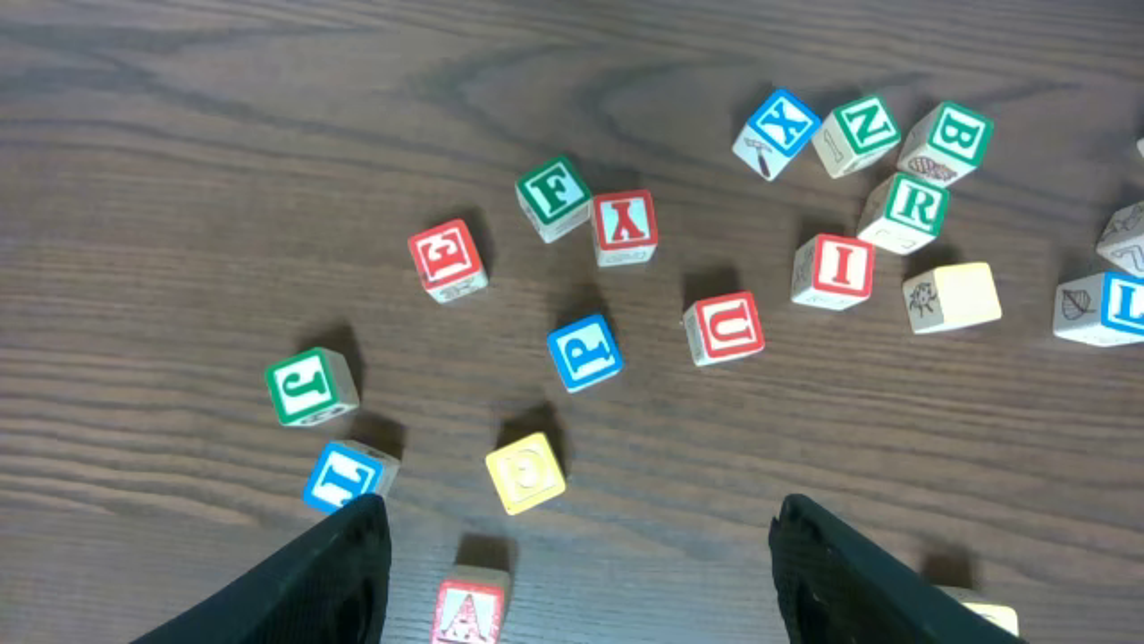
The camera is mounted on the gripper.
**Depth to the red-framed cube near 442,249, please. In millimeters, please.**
292

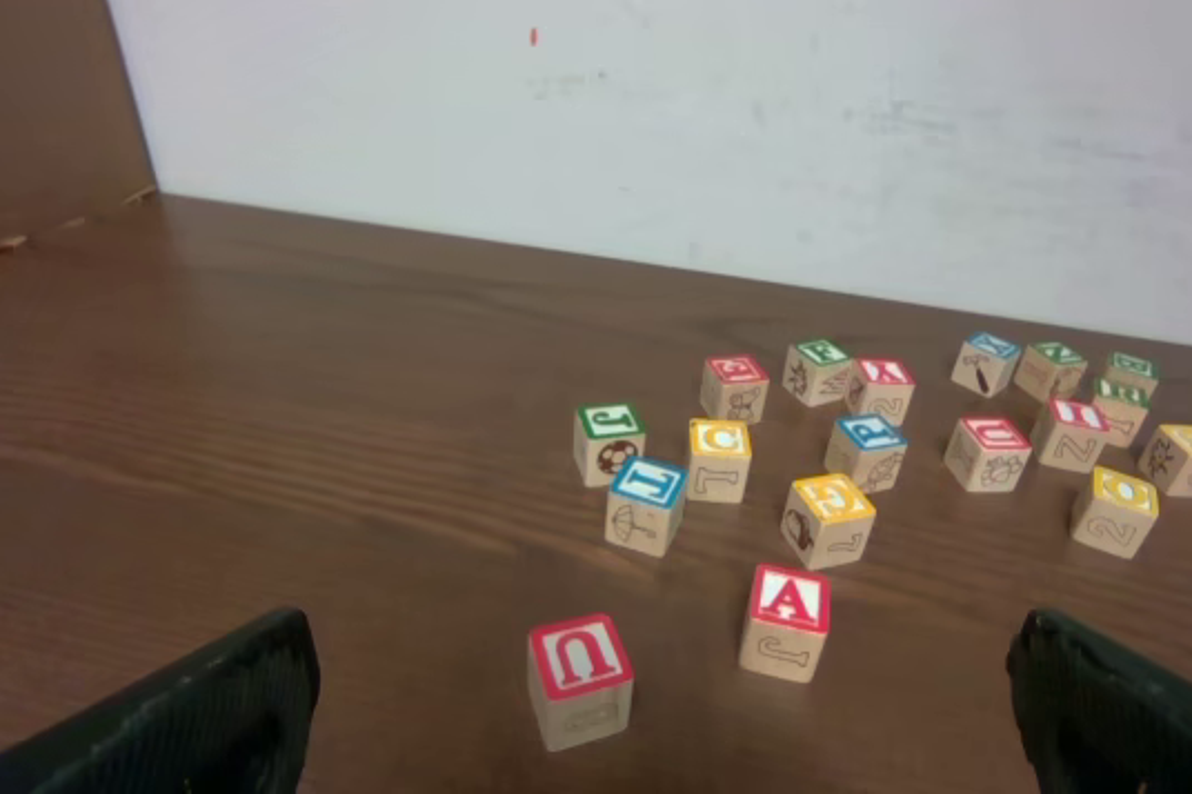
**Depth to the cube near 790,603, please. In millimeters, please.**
280

